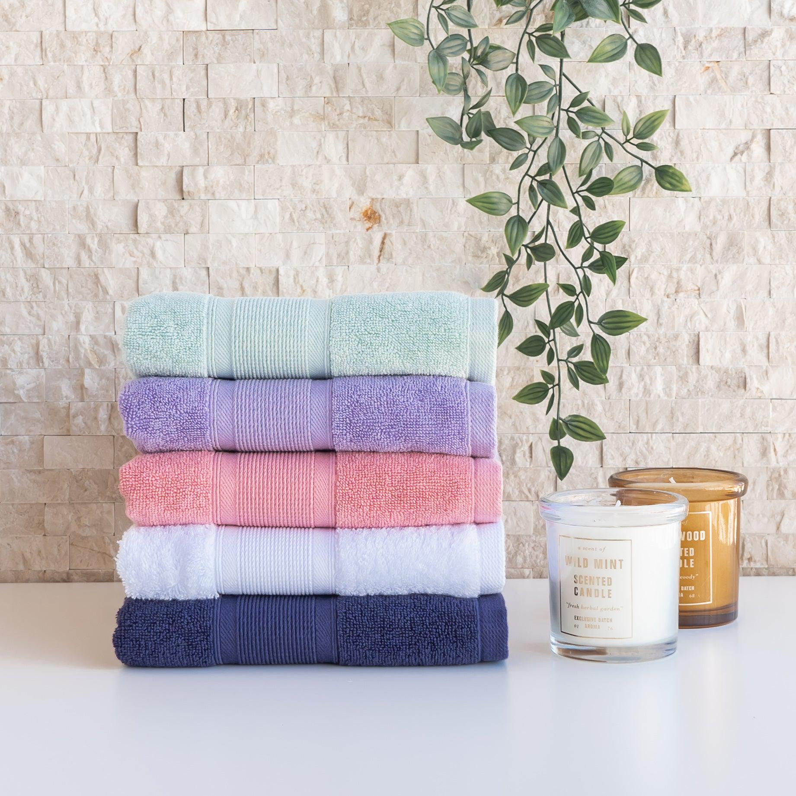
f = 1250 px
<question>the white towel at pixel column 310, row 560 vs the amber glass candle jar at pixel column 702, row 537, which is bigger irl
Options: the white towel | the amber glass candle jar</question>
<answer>the white towel</answer>
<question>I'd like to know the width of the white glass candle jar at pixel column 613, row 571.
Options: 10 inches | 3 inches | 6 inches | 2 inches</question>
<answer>3 inches</answer>
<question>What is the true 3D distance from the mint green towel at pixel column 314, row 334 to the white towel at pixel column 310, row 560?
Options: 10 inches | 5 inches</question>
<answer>5 inches</answer>
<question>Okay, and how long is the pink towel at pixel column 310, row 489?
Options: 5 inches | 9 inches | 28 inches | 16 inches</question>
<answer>9 inches</answer>
